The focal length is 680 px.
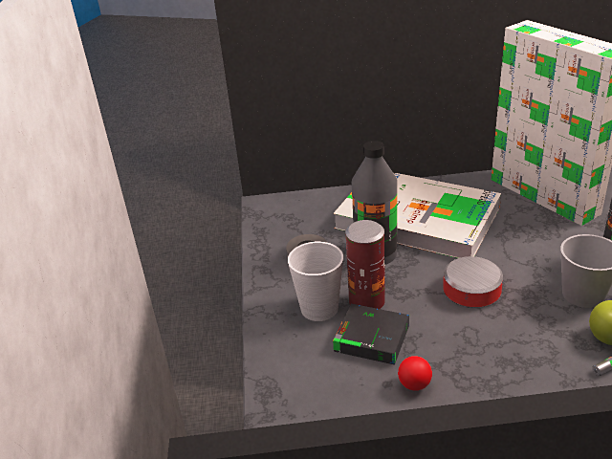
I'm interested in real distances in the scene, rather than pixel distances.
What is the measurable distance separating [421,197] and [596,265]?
0.312 metres

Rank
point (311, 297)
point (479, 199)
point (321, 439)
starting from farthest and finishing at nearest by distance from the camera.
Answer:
point (479, 199)
point (311, 297)
point (321, 439)

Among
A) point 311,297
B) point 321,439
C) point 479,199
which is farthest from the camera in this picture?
point 479,199

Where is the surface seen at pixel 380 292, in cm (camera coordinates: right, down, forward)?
(10.6, 9.0, 96.6)

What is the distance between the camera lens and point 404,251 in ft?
3.608

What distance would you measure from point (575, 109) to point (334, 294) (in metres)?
0.477

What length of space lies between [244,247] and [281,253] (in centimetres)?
6.9

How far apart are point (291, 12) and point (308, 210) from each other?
394 mm

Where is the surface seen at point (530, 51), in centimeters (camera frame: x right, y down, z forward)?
(35.7, -28.4, 107.5)

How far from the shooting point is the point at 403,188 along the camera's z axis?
1200 millimetres

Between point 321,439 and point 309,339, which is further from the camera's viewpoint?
point 309,339

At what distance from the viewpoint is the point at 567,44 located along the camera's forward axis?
1.018 m

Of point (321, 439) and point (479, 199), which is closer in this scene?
point (321, 439)

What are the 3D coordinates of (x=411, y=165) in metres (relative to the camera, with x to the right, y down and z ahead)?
(0.237, -0.143, 1.518)

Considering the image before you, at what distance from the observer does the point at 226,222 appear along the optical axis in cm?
264.2

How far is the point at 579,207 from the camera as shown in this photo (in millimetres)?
1111

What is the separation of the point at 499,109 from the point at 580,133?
16.5 cm

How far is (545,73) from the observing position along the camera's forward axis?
1.066 m

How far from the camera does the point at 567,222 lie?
1134 millimetres

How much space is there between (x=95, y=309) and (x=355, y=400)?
421 mm

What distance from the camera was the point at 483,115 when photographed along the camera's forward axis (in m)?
1.462

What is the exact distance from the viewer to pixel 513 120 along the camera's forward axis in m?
1.159
